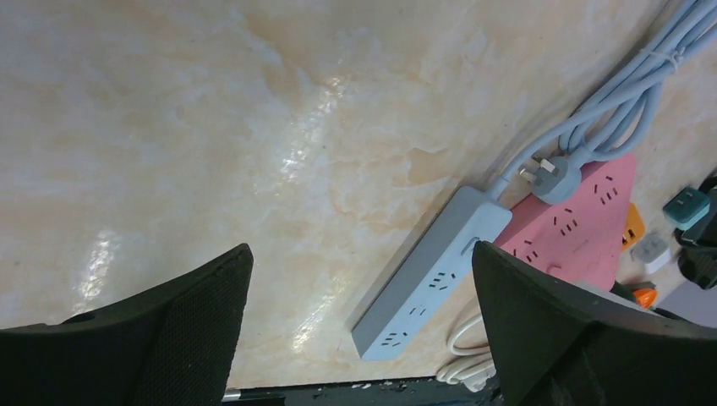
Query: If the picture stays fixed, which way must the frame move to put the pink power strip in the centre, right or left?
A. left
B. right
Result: B
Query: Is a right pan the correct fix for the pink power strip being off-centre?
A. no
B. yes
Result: B
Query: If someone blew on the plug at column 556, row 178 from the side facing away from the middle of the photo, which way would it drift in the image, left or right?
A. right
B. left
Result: B
